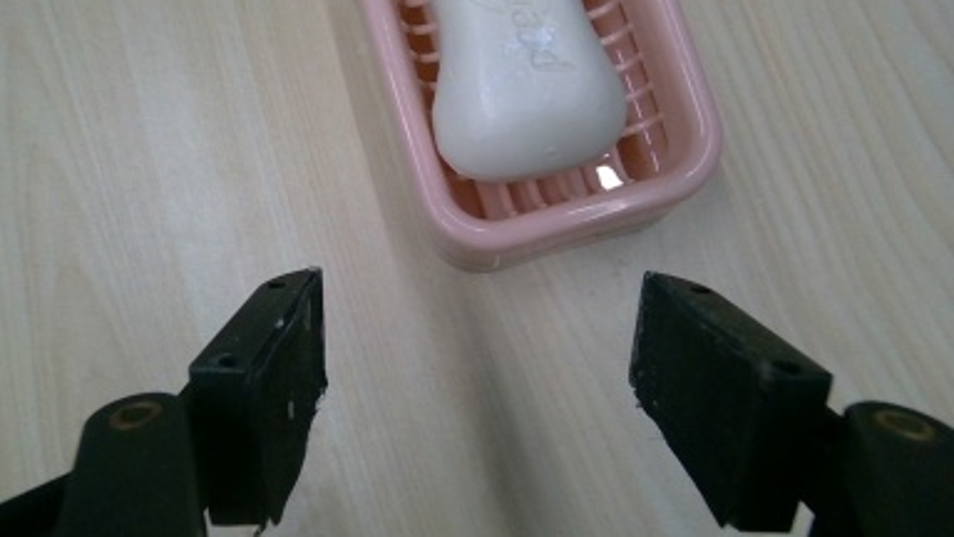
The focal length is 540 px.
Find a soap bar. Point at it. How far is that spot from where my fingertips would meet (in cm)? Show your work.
Where the fingertips would meet: at (469, 297), depth ~ 11.2 cm
Soap bar: at (527, 110), depth ~ 13.5 cm
Forward = object depth - fingertip depth = 13.5 - 11.2 = 2.3 cm
Right of the fingertips ~ 1.6 cm
Down from the fingertips ~ -4.5 cm
Distance = sqrt(forward**2 + right**2 + down**2) = sqrt(2.3**2 + 1.6**2 + (-4.5)**2) = 5.3 cm
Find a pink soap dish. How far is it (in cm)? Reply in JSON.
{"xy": [503, 222], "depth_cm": 14.6}
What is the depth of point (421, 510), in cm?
16.9
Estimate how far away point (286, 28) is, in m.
0.19
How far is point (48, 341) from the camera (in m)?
0.18
